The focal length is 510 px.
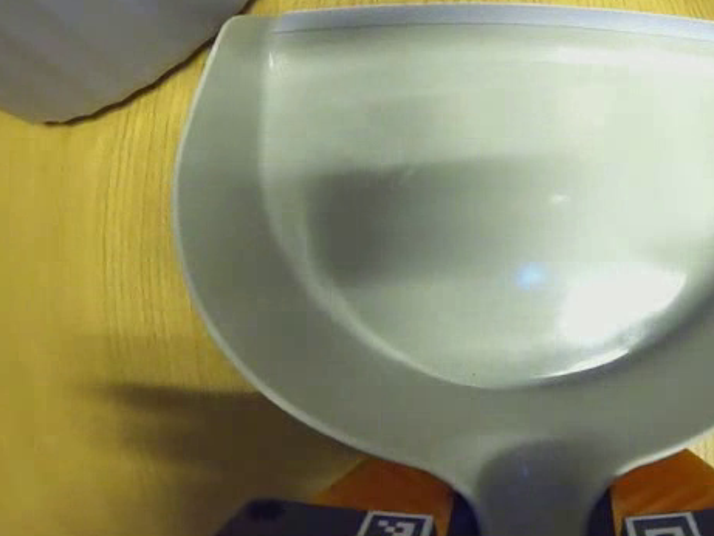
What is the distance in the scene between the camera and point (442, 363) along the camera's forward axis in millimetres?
151

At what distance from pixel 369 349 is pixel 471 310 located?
0.116ft

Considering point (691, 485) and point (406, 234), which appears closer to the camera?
point (691, 485)

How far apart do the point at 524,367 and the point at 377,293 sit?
54 mm

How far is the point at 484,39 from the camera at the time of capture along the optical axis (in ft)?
0.474

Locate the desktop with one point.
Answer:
(3, 287)

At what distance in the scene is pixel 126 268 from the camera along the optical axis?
196 mm

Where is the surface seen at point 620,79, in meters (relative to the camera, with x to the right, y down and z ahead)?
(0.084, -0.072, 0.136)

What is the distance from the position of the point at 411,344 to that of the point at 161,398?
112 mm

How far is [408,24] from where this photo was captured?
149mm

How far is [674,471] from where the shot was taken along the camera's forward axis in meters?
0.086

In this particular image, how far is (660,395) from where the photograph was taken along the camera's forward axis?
0.112 metres

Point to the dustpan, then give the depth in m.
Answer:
(514, 194), 0.150 m

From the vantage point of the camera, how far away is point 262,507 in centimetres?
9.0

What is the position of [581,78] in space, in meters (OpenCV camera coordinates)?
(0.071, -0.072, 0.140)

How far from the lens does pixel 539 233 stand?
0.148 meters

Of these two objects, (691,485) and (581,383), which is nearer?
(691,485)

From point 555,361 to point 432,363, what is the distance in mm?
38
